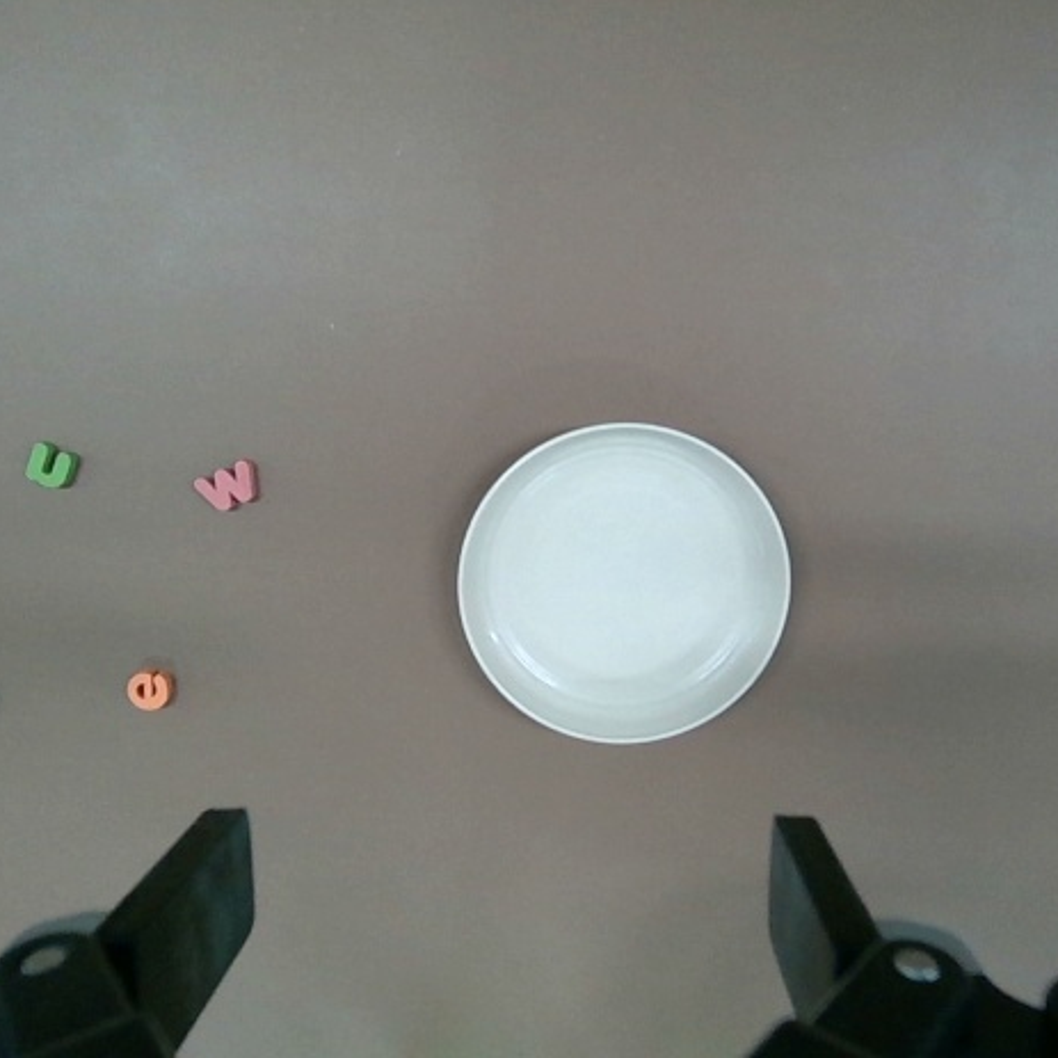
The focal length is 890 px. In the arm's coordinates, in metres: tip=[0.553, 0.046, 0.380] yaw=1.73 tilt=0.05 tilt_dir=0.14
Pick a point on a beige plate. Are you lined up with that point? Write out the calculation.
Beige plate: pixel (624, 586)
Where the gripper would land: (553, 505)
Error right in the image ≈ 0.043 m
Error up in the image ≈ -0.052 m
Image right, in the arm's axes = (cos(yaw), sin(yaw)) = (cos(1.73), sin(1.73)) = (-0.159, 0.987)
Image up, in the arm's axes = (-sin(yaw), cos(yaw)) = (-0.987, -0.159)
Move = error right * image right + error up * image up = 0.043 * (-0.159, 0.987) + (-0.052) * (-0.987, -0.159) = (0.044, 0.051) m
New position = tip + move = (0.553, 0.046) + (0.044, 0.051) = (0.597, 0.097) m
Distance to move = sqrt(0.044^2 + 0.051^2) = 0.067 m
Lined up (within 0.02 m)? 0.067 >= 0.02, so no
